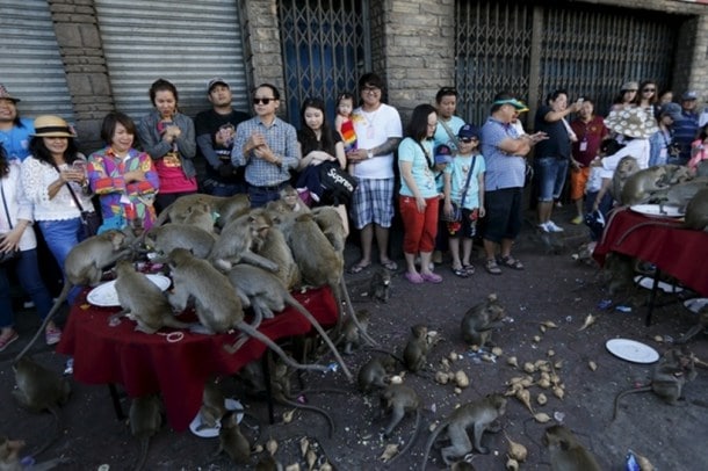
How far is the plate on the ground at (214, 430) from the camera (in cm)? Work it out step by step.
Edges: (191, 433), (242, 406)
Actual size ≈ 40.1 cm
Size in the image = sqrt((242 - 191)^2 + (433 - 406)^2) = 58 px
Focal length ≈ 420 px
Depth = focal length * actual size / size in the image = 420 * 40.1 / 58 = 290.4 cm
